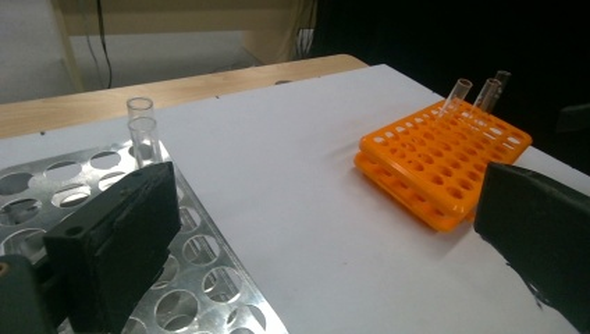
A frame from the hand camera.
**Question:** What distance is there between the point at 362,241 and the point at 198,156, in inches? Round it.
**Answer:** Approx. 7 in.

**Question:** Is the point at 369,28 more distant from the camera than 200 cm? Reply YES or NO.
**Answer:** NO.

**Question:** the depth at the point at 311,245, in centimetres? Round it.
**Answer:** Approx. 27 cm.

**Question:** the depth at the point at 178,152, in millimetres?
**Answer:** Approx. 324 mm.

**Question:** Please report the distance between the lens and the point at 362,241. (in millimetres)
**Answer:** Approx. 283 mm.

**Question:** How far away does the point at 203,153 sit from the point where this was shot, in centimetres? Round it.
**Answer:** Approx. 33 cm.

